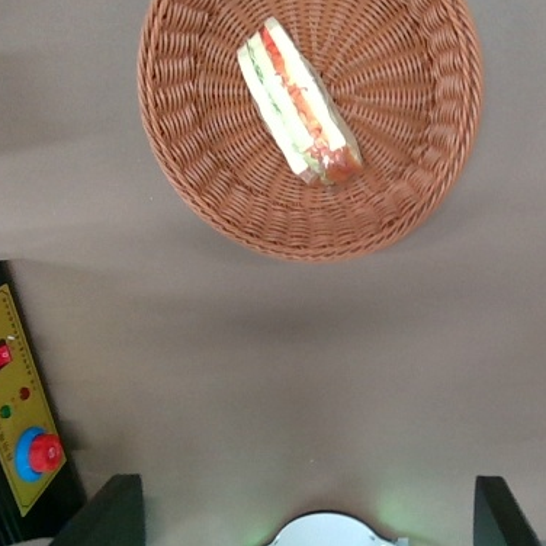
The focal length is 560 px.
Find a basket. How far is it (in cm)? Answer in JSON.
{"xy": [378, 19], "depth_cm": 49.1}
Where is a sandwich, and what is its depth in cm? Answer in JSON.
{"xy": [317, 144], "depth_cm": 42.7}
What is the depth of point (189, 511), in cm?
72.9
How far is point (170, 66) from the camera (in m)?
0.489
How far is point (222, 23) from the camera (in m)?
0.496
